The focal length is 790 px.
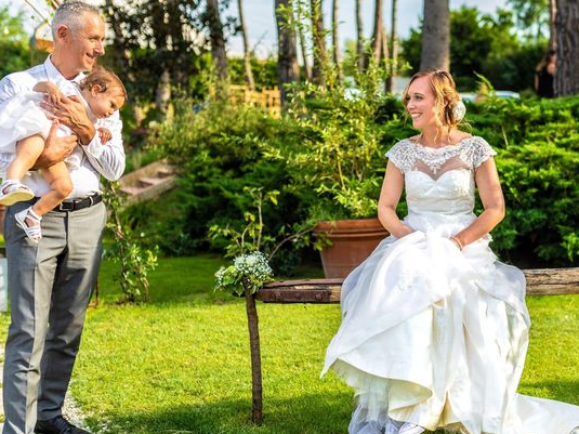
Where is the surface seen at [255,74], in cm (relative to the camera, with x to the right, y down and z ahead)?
(-112, -477, 2632)

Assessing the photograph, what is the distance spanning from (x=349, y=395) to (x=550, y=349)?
5.66 feet

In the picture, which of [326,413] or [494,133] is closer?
[326,413]

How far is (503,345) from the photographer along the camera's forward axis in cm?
365

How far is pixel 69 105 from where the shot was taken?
11.4 feet

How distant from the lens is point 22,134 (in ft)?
11.0

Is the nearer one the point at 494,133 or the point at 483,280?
the point at 483,280

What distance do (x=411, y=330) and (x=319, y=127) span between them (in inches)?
189

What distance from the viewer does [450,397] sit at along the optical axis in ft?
11.6

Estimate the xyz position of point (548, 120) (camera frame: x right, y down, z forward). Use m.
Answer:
(2.75, -1.02, 8.30)

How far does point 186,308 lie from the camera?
23.0 feet

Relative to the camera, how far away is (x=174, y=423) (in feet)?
13.8

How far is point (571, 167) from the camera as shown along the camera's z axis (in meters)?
7.53

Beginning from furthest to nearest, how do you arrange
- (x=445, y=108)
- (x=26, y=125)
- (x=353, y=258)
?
(x=353, y=258) > (x=445, y=108) > (x=26, y=125)

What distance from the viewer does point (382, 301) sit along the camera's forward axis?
352cm

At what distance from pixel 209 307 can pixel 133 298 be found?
31.0 inches

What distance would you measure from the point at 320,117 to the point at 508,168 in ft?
6.58

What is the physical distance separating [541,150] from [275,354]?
3.66 meters

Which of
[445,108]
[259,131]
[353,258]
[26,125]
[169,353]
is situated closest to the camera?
[26,125]

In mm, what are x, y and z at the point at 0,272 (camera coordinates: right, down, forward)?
(-2560, 489, 7025)

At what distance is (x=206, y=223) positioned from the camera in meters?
10.4

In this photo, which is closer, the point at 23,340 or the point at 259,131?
the point at 23,340

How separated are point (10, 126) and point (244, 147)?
269 inches
